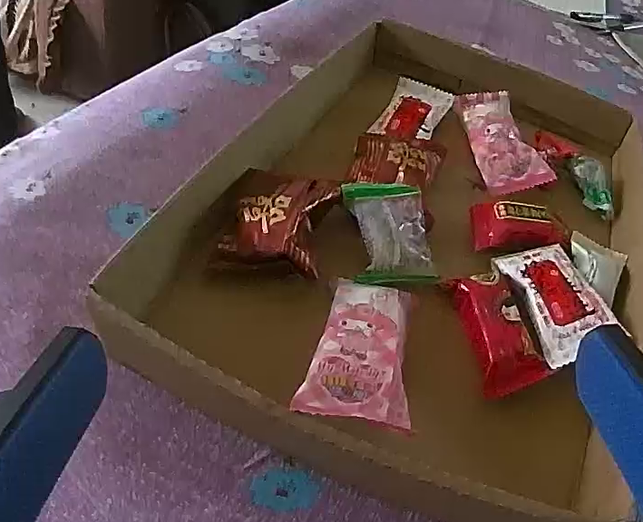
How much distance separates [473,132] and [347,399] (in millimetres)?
211

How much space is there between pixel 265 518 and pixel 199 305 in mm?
94

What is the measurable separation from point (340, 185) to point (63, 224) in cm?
13.2

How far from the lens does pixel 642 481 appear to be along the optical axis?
0.08 m

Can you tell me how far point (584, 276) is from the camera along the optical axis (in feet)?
0.82

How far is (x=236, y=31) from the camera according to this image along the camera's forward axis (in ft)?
1.30

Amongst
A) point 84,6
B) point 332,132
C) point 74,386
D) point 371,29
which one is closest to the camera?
point 74,386

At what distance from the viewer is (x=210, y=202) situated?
250mm

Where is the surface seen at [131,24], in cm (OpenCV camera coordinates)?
(-51.1, -60.5, 132.1)

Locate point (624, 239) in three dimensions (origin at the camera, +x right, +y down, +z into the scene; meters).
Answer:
(0.167, -0.007, 0.278)

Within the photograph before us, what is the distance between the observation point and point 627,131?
13.44 inches

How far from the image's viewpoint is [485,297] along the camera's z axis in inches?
9.11

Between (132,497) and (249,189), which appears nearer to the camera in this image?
(132,497)

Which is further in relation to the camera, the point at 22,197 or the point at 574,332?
the point at 22,197

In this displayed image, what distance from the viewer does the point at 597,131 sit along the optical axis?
0.35 meters

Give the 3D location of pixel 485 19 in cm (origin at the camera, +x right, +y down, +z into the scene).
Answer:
(16.1, -23.2, 49.4)

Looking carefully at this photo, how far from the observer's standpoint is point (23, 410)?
8.0 cm

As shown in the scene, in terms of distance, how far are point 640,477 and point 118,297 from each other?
181mm

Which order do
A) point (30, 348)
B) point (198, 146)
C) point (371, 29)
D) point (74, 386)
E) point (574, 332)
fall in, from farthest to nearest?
point (371, 29) > point (198, 146) > point (574, 332) > point (30, 348) > point (74, 386)

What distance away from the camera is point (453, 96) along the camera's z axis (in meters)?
0.34

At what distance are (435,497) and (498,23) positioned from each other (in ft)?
1.54

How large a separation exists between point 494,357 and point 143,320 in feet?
0.46

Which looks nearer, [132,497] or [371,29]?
[132,497]
